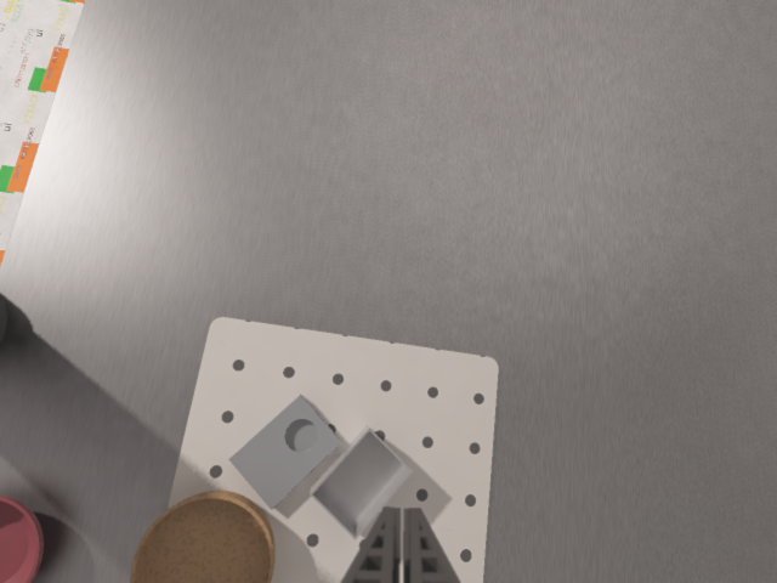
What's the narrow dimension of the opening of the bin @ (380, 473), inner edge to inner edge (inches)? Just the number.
2

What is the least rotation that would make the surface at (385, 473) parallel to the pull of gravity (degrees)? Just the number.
90

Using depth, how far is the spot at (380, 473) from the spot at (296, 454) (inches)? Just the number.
3

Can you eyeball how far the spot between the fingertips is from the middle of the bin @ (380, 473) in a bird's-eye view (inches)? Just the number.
1

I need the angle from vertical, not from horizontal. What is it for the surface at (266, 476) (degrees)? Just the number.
90

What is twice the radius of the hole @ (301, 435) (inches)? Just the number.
1

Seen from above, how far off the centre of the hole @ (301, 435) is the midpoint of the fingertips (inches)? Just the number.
2

